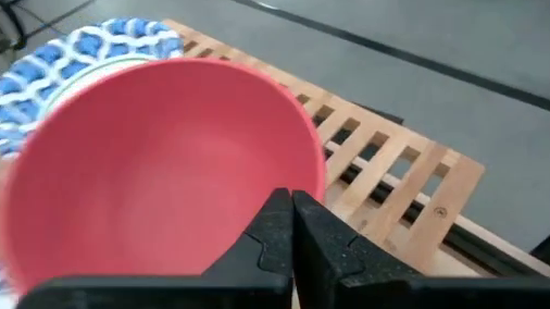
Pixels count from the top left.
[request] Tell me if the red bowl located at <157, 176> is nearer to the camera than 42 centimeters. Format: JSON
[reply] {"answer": true}
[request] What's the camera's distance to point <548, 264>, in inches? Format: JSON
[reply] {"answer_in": 16}
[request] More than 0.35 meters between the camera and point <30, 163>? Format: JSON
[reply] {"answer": false}
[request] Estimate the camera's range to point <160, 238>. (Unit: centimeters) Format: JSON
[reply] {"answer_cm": 19}
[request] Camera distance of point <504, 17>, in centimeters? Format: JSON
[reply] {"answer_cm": 219}
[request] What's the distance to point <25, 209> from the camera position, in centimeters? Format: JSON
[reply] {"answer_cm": 15}
